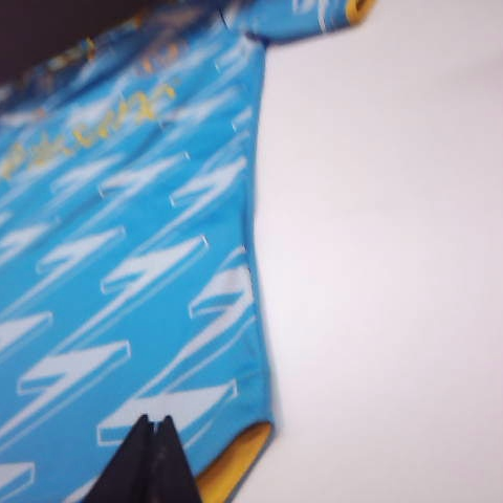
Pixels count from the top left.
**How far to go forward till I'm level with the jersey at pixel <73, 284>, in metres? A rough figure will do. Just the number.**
0.25

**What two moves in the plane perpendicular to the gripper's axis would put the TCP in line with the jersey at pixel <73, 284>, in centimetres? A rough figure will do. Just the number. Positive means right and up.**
[-10, -14]

